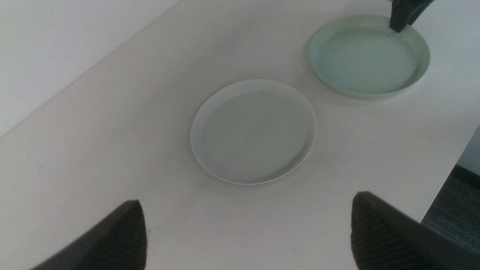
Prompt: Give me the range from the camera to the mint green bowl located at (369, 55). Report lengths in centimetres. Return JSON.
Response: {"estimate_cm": 59}

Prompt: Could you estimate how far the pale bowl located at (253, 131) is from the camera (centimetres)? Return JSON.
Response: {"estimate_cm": 53}

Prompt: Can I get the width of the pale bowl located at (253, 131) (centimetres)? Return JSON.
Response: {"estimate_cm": 19}

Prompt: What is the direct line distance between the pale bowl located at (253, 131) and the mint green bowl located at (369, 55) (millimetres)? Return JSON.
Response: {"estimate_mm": 246}

